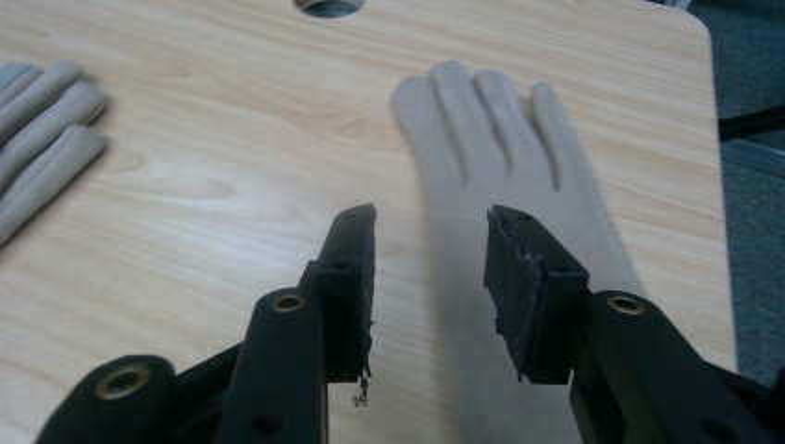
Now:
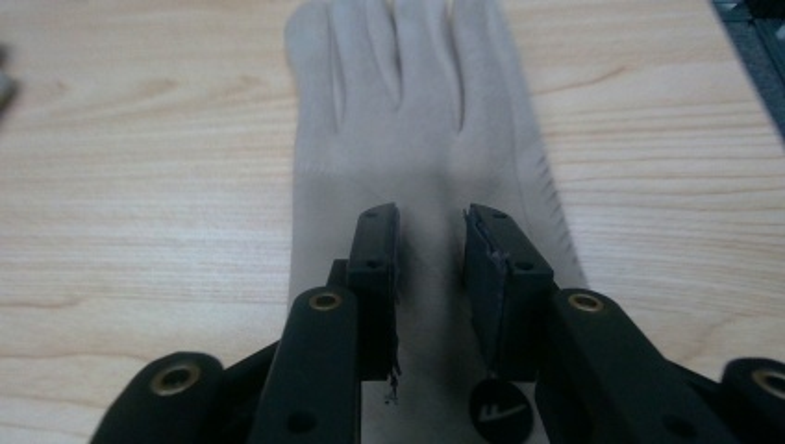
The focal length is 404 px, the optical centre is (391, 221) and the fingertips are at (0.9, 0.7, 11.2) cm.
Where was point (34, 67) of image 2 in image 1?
[127, 129]
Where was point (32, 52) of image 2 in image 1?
[130, 113]
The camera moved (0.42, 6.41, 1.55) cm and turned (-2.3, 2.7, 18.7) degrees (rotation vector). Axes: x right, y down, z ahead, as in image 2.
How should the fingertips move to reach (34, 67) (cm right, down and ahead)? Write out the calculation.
In image 1: (127, 129)
Lens distortion: small
With the camera's turn undone = (127, 129) rotated by (2.3, -2.7, -18.7) degrees = (78, 205)
Shift in y = 205 - 67 = 138 px
Pixels from centre = 205 - 221 = -16 px
Depth = (focal length · move down - pixels from centre · move ahead) / shift = (404 · 6.41 - (-16) · 1.55) / 138 = (2589.64 - (-24.8)) / 138 = 2614.44 / 138 = 18.9 cm
Right of the camera ≈ -16.9 cm
Down from the camera ≈ -7.3 cm
Offset = (right, down, depth) - fingertips = (-16.9, -7.3, 18.9) - (0.9, 0.7, 11.2) = (-17.8, -8.0, 7.7) cm
Between the fingers? no
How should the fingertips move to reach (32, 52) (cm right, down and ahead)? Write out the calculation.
In image 1: (130, 113)
Lens distortion: small
With the camera's turn undone = (130, 113) rotated by (2.3, -2.7, -18.7) degrees = (76, 189)
Shift in y = 189 - 52 = 137 px
Pixels from centre = 189 - 221 = -32 px
Depth = (focal length · move down - pixels from centre · move ahead) / shift = (404 · 6.41 - (-32) · 1.55) / 137 = (2589.64 - (-49.6)) / 137 = 2639.24 / 137 = 19.3 cm
Right of the camera ≈ -17.3 cm
Down from the camera ≈ -8.1 cm
Offset = (right, down, depth) - fingertips = (-17.3, -8.1, 19.3) - (0.9, 0.7, 11.2) = (-18.2, -8.8, 8.1) cm
Between the fingers? no
